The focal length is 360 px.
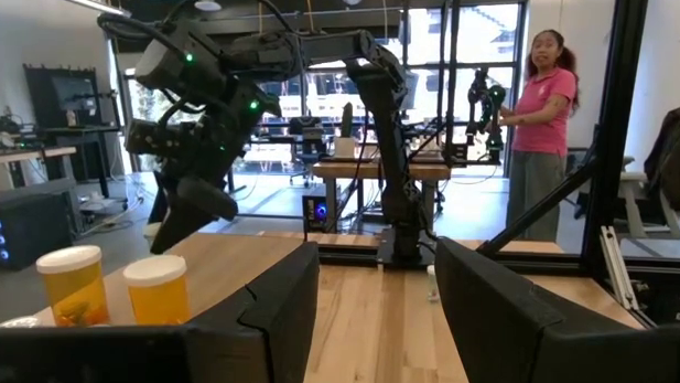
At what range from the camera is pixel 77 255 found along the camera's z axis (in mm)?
311

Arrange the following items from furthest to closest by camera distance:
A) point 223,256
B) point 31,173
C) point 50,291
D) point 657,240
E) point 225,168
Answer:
point 31,173
point 657,240
point 223,256
point 225,168
point 50,291

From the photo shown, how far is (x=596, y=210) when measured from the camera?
2.188 feet

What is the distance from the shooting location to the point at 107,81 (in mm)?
4034

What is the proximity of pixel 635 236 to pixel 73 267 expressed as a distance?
2649 mm

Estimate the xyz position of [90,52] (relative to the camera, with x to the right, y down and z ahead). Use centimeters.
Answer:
(-273.7, -152.5, 391.3)

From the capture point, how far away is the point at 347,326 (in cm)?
56.1

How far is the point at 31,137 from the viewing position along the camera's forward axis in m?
3.178

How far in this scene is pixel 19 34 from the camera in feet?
10.983

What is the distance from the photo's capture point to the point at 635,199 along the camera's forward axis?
2080 mm

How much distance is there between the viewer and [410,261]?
75.2 cm

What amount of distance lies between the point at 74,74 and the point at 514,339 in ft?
15.336

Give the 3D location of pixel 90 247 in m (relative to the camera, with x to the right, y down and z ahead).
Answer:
(-0.227, 0.051, 0.324)

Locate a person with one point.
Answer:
(543, 114)

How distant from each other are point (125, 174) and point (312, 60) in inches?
172.65

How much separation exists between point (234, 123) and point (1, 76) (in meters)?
4.167

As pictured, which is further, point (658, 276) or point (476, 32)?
point (476, 32)

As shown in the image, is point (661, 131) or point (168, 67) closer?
point (168, 67)
